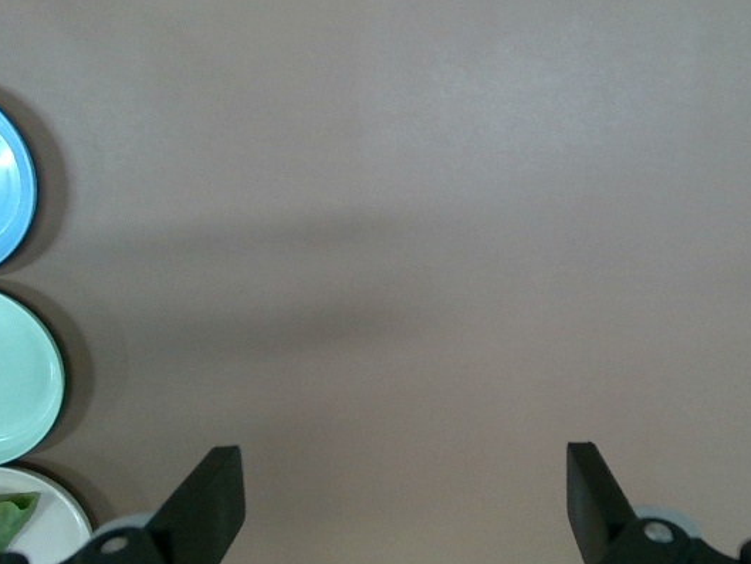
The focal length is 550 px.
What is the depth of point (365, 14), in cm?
52.2
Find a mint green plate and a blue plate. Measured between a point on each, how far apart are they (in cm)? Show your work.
Mint green plate: at (24, 372), depth ~ 56.5 cm
Blue plate: at (9, 164), depth ~ 52.7 cm
Offset across the image ~ 21.1 cm
Depth offset = 56.5 - 52.7 = 3.8 cm
Total distance = sqrt(offset across the image**2 + depth offset**2) = sqrt(21.1**2 + 3.8**2) = 21.4 cm
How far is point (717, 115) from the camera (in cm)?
54.4
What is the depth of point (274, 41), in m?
0.524
